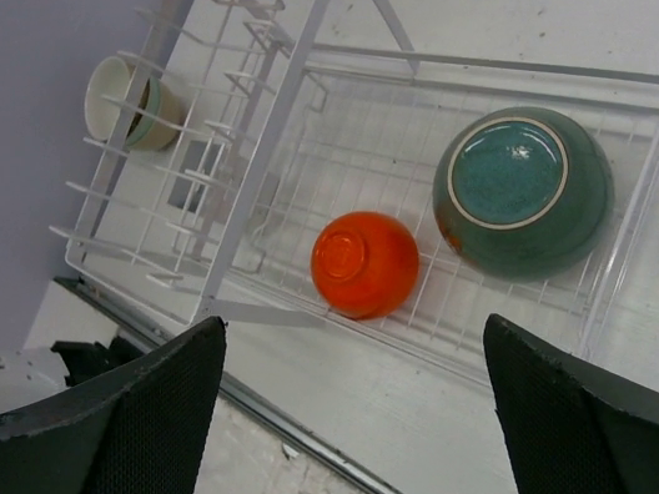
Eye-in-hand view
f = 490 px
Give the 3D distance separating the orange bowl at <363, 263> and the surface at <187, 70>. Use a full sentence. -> The vector from the orange bowl at <363, 263> to the surface at <187, 70> has a length of 496mm.
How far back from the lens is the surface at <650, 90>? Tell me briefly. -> Measured from the camera, the surface at <650, 90> is 433mm away.
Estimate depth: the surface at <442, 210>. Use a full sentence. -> From where the picture was taken, the surface at <442, 210> is about 402mm away.
